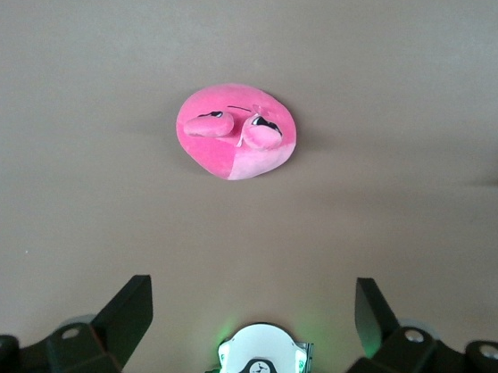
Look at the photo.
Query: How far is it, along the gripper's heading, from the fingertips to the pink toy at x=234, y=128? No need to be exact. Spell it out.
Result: Thirty centimetres
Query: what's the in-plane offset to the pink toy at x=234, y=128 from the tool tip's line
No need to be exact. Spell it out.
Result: Four centimetres left, then nine centimetres up
